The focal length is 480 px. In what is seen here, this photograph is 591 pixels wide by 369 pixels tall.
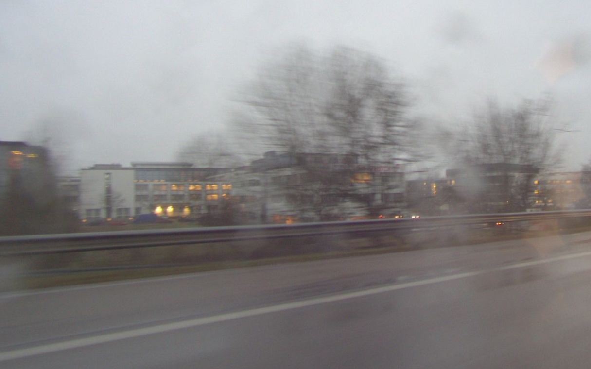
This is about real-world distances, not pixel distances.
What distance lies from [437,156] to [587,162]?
26775 mm

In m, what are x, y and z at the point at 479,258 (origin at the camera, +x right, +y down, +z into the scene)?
(4.01, 1.56, 10.12)

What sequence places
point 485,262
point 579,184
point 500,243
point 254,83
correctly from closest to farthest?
point 485,262
point 500,243
point 254,83
point 579,184

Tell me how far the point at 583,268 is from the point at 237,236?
22.4ft

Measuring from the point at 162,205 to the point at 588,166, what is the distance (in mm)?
36024

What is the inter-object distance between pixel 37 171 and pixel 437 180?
2280 centimetres

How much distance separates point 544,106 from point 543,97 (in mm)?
461

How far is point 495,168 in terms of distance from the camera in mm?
24117

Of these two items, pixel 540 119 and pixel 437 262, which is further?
pixel 540 119

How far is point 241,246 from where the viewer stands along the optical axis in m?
14.7

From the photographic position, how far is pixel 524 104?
23149 millimetres

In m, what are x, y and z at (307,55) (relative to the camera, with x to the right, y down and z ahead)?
(0.07, -0.61, 2.36)

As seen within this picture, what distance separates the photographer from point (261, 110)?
2040 centimetres

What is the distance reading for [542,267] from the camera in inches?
346

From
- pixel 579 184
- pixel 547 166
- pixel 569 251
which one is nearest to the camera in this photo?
pixel 569 251

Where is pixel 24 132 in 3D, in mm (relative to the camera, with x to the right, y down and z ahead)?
(-15787, -2928, 30523)

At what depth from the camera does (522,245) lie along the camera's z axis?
12.7m

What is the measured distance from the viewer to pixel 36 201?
30.7 m

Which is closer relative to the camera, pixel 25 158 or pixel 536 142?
pixel 536 142

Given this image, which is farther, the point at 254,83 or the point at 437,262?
the point at 254,83

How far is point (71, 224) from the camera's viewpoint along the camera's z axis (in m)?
33.2

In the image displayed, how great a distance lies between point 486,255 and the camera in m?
10.5

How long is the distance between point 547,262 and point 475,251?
2215mm
